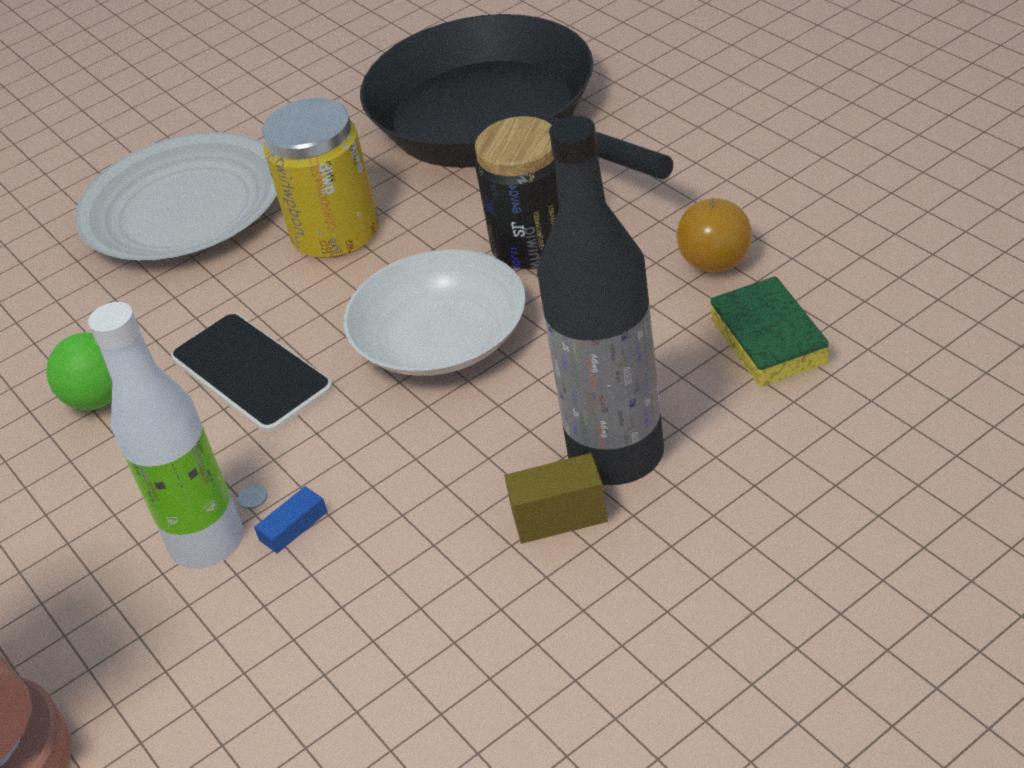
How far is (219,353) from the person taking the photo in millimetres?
1318

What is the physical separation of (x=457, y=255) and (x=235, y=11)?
62.9 centimetres

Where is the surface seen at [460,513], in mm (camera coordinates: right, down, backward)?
(-40, 99, -1151)

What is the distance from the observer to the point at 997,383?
117.0 centimetres

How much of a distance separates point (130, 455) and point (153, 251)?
418 mm

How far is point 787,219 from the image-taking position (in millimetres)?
1354

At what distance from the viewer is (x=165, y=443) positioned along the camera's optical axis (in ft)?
3.472

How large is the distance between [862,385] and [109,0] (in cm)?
112.8

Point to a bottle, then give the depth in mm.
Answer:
[165, 446], 1060 mm

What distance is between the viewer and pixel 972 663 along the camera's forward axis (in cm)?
98.9

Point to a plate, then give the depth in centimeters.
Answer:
(176, 196), 151.3 centimeters

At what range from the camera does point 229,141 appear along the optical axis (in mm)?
1544

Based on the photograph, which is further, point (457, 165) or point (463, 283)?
point (457, 165)

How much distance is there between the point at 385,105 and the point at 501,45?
0.494 feet

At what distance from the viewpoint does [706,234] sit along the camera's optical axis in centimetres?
127.4

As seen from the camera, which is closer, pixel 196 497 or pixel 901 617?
pixel 901 617

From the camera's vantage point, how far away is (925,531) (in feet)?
3.525

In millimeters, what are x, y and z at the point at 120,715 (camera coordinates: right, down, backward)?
(-276, 234, -1057)

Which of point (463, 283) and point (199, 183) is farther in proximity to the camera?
point (199, 183)
